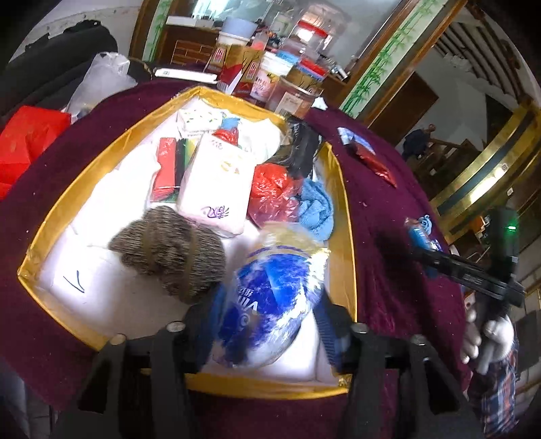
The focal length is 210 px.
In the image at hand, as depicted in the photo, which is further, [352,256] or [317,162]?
[317,162]

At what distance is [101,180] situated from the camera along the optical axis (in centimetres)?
12.2

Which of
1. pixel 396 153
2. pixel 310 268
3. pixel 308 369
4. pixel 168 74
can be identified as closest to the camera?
pixel 310 268

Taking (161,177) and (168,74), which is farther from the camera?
(168,74)

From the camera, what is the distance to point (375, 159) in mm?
435

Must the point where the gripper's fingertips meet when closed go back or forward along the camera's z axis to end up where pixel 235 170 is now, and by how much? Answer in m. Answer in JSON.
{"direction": "forward", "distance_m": 0.036}

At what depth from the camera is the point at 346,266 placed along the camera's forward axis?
0.177 meters

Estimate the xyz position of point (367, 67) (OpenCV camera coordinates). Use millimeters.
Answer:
(605, -1004, 843)

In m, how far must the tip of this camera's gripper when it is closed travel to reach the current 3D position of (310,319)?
0.066

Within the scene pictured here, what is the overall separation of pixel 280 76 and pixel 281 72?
3.9 cm

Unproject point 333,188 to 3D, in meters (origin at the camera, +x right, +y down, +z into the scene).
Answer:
(0.083, -0.055, 0.245)

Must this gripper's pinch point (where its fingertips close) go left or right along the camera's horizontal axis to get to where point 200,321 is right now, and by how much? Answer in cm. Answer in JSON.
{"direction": "left", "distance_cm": 2.8}

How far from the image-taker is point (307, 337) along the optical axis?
0.155m

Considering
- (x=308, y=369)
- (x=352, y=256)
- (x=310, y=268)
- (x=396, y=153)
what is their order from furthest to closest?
(x=396, y=153)
(x=352, y=256)
(x=308, y=369)
(x=310, y=268)

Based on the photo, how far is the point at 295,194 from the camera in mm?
197

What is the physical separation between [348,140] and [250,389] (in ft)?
1.768

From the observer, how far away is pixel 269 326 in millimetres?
85

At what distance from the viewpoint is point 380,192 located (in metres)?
0.391

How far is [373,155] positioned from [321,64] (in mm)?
265

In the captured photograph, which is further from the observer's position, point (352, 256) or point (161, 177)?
point (352, 256)

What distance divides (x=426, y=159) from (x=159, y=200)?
13.006 ft

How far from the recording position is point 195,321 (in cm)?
7.8

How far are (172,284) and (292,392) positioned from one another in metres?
0.097

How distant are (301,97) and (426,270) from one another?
1.127 feet

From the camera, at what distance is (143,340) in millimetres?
66

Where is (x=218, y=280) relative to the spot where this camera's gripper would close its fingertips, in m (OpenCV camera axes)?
(-0.029, -0.007, -0.012)

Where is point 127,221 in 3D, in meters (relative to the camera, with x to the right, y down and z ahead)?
(-0.093, -0.008, 0.115)
